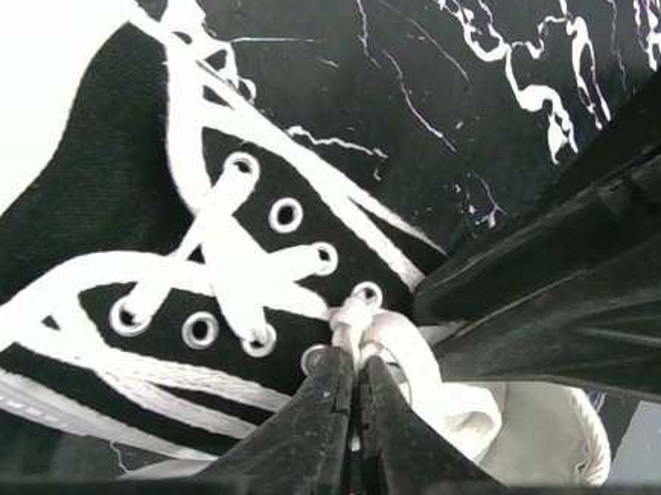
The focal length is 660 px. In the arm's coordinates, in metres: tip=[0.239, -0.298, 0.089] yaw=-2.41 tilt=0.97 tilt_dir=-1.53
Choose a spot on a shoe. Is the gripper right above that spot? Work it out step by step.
Shoe: at (23, 188)
Going straight down, the gripper lands at: (192, 309)
Error right in the image ≈ -0.057 m
Error up in the image ≈ 0.040 m
Image right, in the arm's axes = (cos(yaw), sin(yaw)) = (cos(-2.41), sin(-2.41)) = (-0.744, -0.668)
Image up, in the arm's axes = (-sin(yaw), cos(yaw)) = (0.668, -0.744)
Move = error right × image right + error up × image up = -0.057 × (-0.744, -0.668) + 0.040 × (0.668, -0.744) = (0.069, 0.008) m
Target = tip + move = (0.239, -0.298) + (0.069, 0.008) = (0.308, -0.290) m
Length of the move = √(0.069² + 0.008²) = 0.069 m
Lined up (within 0.02 m)? 0.069 ≥ 0.02, so no
